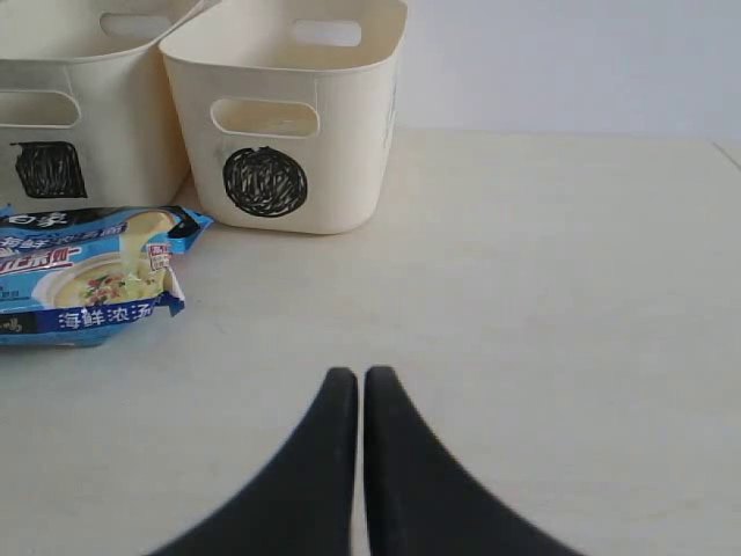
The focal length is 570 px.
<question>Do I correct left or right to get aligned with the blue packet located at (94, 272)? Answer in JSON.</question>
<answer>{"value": "left"}</answer>
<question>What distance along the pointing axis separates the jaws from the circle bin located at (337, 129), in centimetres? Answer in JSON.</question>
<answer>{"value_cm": 31.6}</answer>
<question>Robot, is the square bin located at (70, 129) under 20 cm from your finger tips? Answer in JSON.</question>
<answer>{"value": false}</answer>
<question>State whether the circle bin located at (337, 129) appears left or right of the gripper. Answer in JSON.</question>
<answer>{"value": "left"}</answer>
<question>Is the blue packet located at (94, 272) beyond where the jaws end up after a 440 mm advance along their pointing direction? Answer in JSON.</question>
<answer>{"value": false}</answer>
